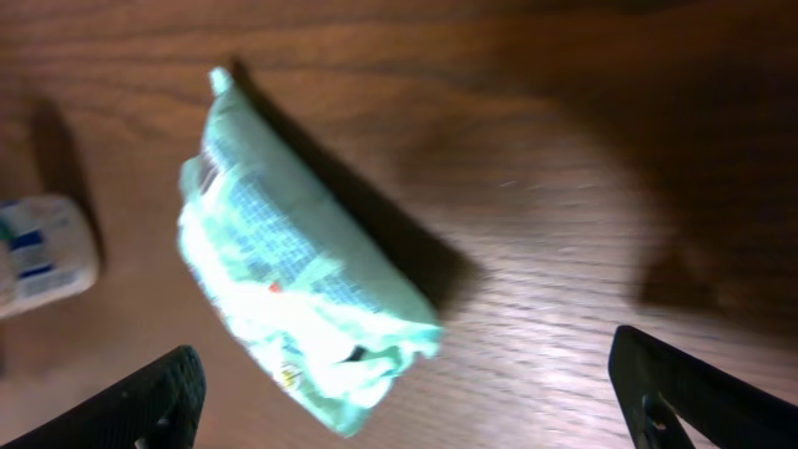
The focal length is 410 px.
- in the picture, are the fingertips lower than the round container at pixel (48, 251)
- yes
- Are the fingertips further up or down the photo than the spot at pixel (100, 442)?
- up
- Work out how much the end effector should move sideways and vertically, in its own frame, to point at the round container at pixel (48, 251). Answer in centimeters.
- left by 19.9 cm and down by 3.9 cm
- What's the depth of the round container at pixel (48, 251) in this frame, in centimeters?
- 22.9 cm
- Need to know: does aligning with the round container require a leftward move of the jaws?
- yes
